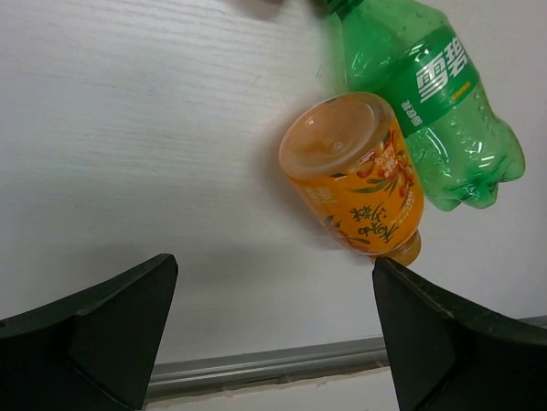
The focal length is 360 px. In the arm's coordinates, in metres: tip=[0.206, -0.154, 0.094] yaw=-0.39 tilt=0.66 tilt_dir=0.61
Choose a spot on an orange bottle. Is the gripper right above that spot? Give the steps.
Orange bottle: at (357, 175)
Going straight down, the gripper lands at: (225, 207)
Error right in the image: about 0.047 m
Error up in the image: about 0.031 m
Image right, in the arm's axes = (cos(yaw), sin(yaw)) = (cos(-0.39), sin(-0.39)) = (0.925, -0.380)
Image up, in the arm's axes = (-sin(yaw), cos(yaw)) = (0.380, 0.925)
Move = error right * image right + error up * image up = 0.047 * (0.925, -0.380) + 0.031 * (0.380, 0.925) = (0.055, 0.011) m
Target = tip + move = (0.206, -0.154) + (0.055, 0.011) = (0.261, -0.143) m
Length of the move = sqrt(0.055^2 + 0.011^2) = 0.056 m
Lined up (within 0.02 m)? 0.056 >= 0.02, so no
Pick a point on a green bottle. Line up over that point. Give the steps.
Green bottle: at (430, 102)
Going straight down, the gripper lands at: (225, 207)
Error right in the image: about 0.101 m
Error up in the image: about 0.062 m
Image right, in the arm's axes = (cos(yaw), sin(yaw)) = (cos(-0.39), sin(-0.39)) = (0.925, -0.380)
Image up, in the arm's axes = (-sin(yaw), cos(yaw)) = (0.380, 0.925)
Move = error right * image right + error up * image up = 0.101 * (0.925, -0.380) + 0.062 * (0.380, 0.925) = (0.117, 0.019) m
Target = tip + move = (0.206, -0.154) + (0.117, 0.019) = (0.323, -0.135) m
Length of the move = sqrt(0.117^2 + 0.019^2) = 0.119 m
Lined up already (within 0.02 m)? 0.119 >= 0.02, so no
